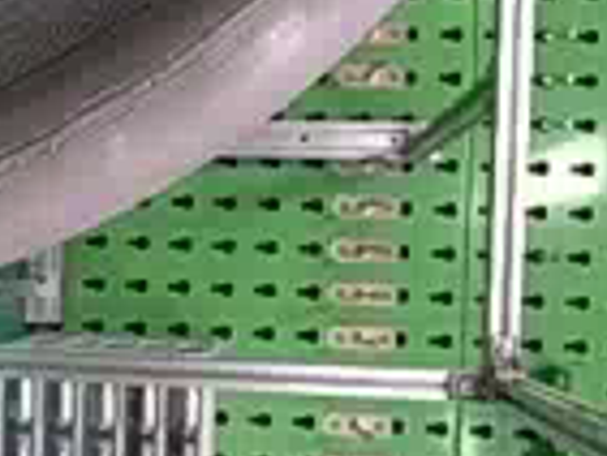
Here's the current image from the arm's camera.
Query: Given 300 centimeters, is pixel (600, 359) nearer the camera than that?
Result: Yes
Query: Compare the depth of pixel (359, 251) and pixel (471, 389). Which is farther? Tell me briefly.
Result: My answer is pixel (359, 251).
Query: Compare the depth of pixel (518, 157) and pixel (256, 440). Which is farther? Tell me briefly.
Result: Pixel (256, 440), it's more distant.
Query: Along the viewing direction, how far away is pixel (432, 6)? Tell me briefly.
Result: About 110.5 centimeters.
